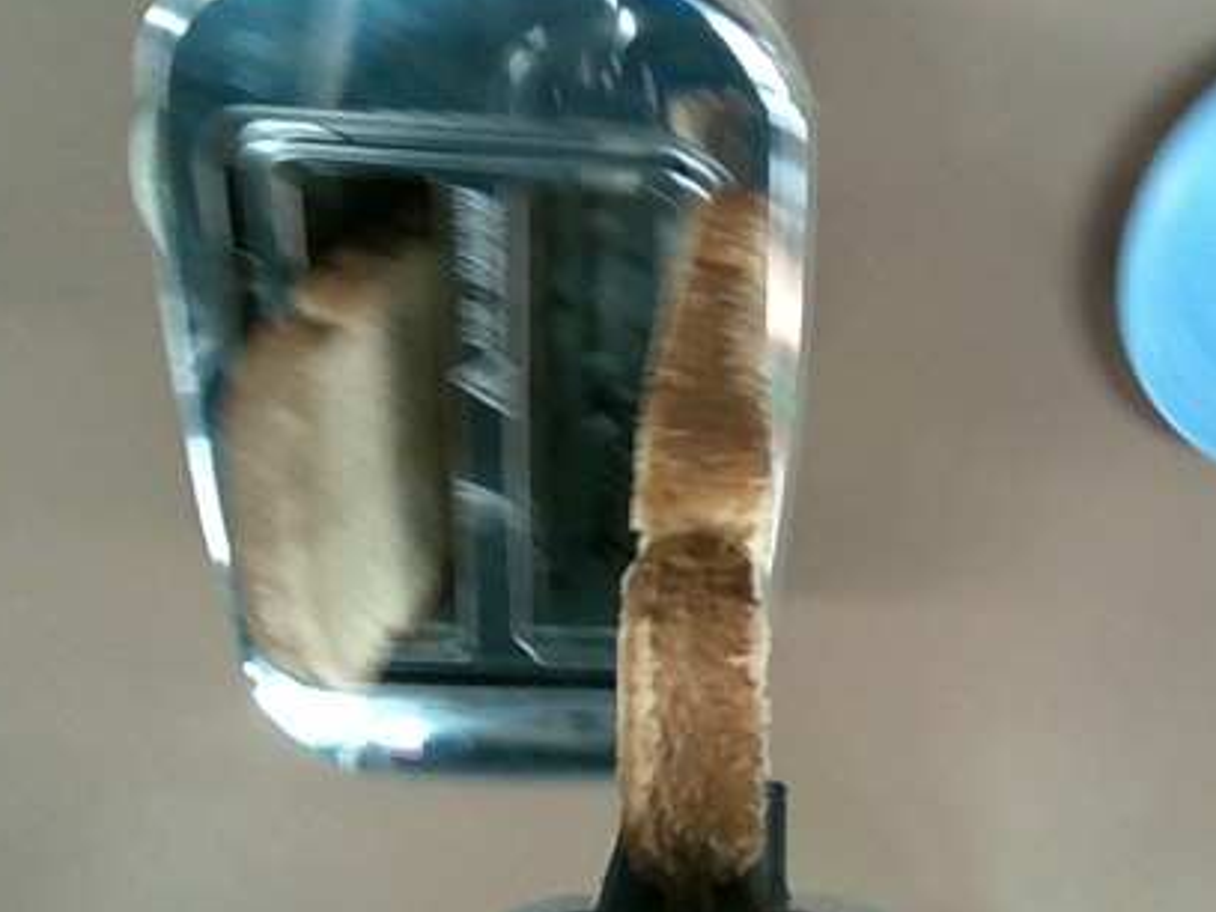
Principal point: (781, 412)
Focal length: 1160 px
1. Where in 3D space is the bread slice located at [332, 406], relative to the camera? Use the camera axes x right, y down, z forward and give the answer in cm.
[-10.4, -0.1, 26.7]
